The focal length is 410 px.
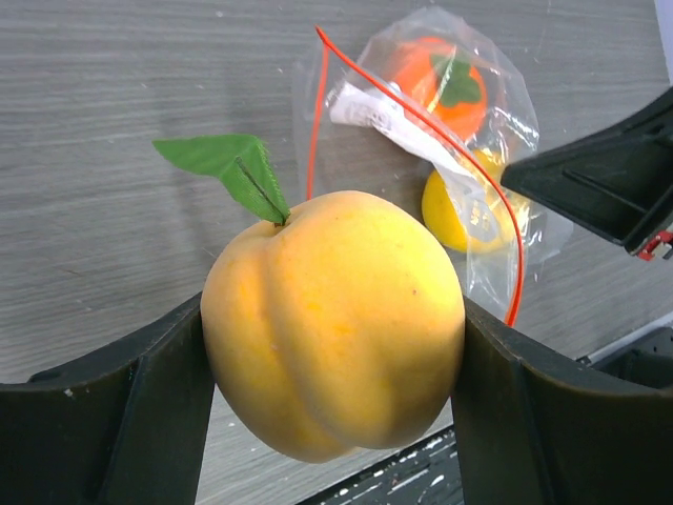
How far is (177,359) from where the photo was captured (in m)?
0.100

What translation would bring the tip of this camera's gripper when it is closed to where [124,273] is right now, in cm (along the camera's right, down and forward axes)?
(-12.5, -0.6, 9.6)

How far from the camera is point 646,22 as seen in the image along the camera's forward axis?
0.554 metres

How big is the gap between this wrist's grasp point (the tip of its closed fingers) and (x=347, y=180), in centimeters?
18.7

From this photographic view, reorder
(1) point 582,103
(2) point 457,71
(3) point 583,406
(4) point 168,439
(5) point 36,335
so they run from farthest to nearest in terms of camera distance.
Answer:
(1) point 582,103 > (2) point 457,71 > (5) point 36,335 > (4) point 168,439 > (3) point 583,406

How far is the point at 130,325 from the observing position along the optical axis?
9.62 inches

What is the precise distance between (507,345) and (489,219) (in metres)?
0.193

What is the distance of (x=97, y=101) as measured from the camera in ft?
0.808

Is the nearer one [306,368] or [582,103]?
[306,368]

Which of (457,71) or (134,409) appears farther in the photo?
(457,71)

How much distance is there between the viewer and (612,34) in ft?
1.688

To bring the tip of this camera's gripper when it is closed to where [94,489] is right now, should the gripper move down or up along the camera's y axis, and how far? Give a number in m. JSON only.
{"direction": "down", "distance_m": 0.024}

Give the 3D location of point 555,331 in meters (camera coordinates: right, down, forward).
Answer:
(0.223, 0.079, 0.417)

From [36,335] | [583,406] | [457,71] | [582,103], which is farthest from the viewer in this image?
[582,103]

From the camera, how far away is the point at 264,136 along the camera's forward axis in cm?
29.3

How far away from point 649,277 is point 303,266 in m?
0.570

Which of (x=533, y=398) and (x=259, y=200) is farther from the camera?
(x=259, y=200)

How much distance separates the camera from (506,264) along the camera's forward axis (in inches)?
11.78

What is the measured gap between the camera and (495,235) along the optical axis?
27.8 centimetres

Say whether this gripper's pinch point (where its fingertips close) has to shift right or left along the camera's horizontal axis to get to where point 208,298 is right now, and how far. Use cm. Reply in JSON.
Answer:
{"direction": "left", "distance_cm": 3.2}

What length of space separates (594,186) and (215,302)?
0.758 ft

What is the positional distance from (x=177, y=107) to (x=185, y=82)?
0.019m

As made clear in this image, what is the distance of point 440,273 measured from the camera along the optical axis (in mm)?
104

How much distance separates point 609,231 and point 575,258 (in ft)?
0.710

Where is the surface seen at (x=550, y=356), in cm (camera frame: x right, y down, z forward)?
(4.6, 2.2, 8.9)

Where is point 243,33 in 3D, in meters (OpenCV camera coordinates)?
(-0.067, -0.158, 0.292)

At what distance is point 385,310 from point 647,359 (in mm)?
478
